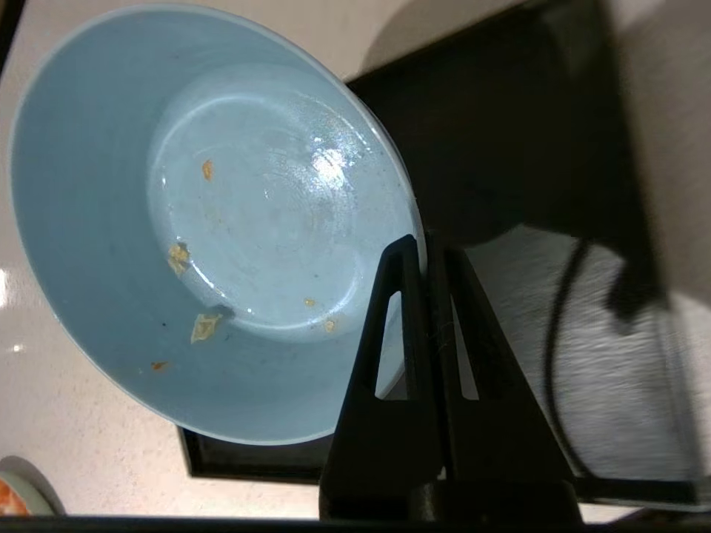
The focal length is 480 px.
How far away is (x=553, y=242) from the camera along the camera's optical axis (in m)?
0.242

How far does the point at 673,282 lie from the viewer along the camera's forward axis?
21.6 cm

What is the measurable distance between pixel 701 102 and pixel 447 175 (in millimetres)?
123

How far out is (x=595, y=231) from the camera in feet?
0.760

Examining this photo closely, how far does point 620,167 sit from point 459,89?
94 mm

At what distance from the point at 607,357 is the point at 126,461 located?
0.459 meters

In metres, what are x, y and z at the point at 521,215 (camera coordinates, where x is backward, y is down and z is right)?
(-0.249, -0.027, 0.089)

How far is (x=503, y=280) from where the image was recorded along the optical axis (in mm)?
258

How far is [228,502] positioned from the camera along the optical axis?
40.4 cm

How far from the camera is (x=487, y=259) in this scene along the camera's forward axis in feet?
0.860

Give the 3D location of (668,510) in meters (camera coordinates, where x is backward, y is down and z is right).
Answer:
(-0.224, 0.120, 0.154)

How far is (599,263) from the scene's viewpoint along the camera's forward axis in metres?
0.232

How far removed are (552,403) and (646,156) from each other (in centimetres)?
13.5

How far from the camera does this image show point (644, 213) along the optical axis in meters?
0.219

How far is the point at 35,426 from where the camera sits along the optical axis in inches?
23.15

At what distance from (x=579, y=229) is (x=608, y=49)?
8.7 centimetres

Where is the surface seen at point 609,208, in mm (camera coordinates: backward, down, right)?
(-227, -29, 125)

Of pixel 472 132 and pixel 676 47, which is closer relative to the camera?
pixel 676 47

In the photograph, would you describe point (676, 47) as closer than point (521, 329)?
Yes
